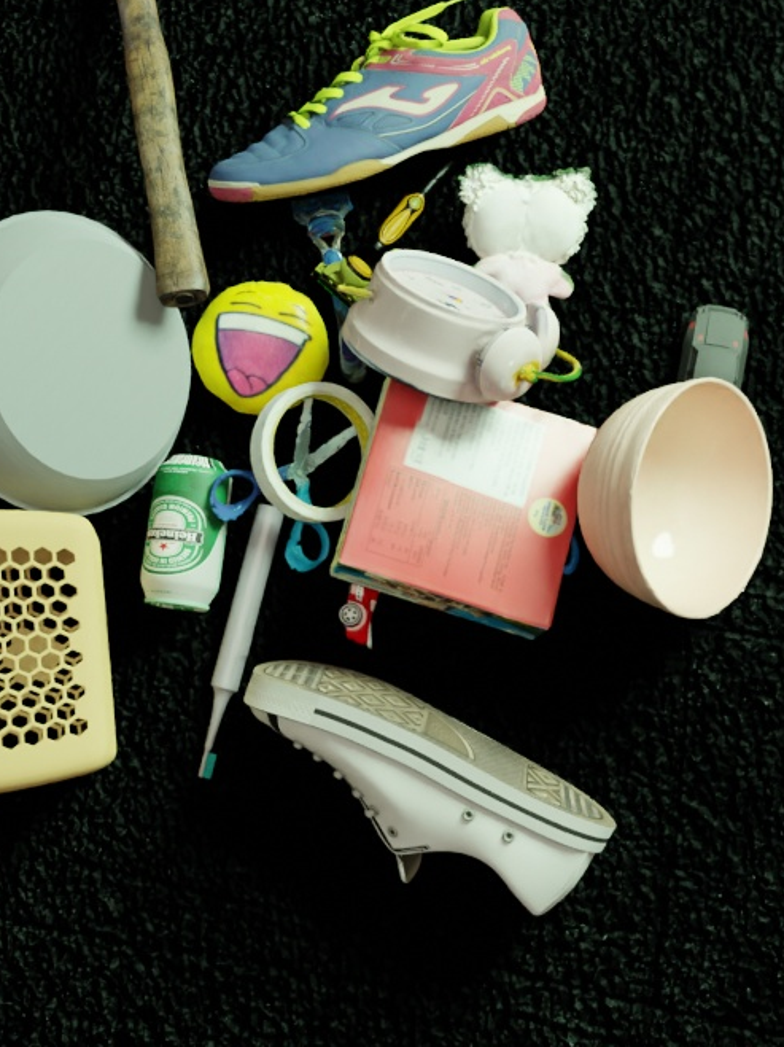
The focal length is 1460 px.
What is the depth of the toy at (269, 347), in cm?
100.9
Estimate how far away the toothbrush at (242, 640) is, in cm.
98.7
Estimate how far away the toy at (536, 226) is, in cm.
100.6
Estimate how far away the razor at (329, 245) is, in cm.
102.3
